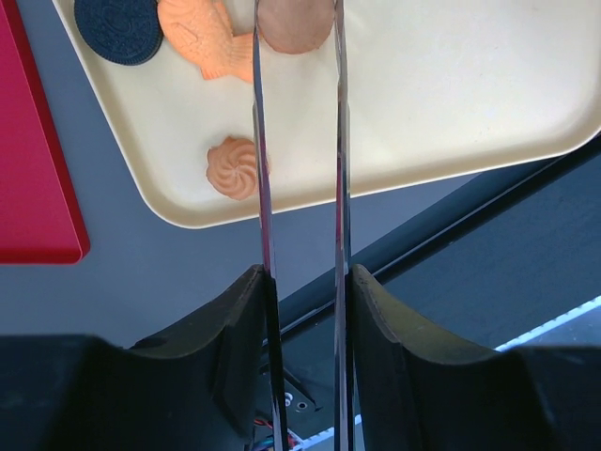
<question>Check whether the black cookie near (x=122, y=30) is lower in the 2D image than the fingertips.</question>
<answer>No.</answer>
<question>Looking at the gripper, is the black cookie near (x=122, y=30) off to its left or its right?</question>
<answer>Left.</answer>
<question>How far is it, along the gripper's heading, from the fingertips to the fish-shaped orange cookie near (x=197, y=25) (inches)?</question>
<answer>5.2 inches.</answer>
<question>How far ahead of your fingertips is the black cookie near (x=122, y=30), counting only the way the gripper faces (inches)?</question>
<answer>5.3 inches.</answer>
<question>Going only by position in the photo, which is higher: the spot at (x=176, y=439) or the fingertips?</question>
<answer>The fingertips.</answer>
